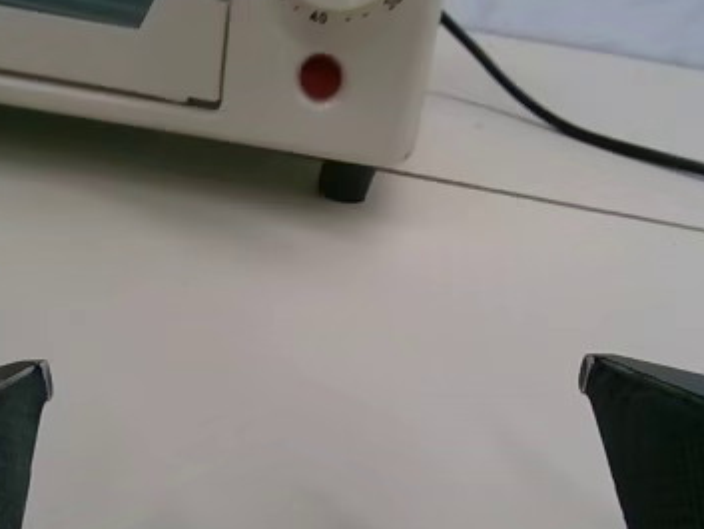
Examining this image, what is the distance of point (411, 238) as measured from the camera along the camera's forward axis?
0.252 m

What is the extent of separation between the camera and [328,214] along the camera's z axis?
25.9cm

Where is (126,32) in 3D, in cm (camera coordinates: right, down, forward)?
(-6.4, -6.5, 22.5)

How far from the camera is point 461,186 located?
299mm

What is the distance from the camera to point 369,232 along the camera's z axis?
0.250m

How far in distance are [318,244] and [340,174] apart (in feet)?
0.116

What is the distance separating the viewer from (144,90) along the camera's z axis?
234 mm

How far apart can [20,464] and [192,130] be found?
16.4cm

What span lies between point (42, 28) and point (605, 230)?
19.2 cm

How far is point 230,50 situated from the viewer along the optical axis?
231 mm

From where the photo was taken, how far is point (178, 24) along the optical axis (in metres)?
0.226

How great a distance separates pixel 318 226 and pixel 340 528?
133 millimetres

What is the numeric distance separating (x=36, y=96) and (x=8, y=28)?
20 millimetres

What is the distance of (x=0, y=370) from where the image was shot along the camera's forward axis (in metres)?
0.091

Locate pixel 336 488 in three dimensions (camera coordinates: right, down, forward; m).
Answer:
(-0.003, 0.040, 0.138)

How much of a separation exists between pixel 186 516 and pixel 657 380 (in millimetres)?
76

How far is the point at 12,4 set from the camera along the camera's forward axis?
0.225m

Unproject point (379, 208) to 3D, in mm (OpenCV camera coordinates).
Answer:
(9, -18, 270)
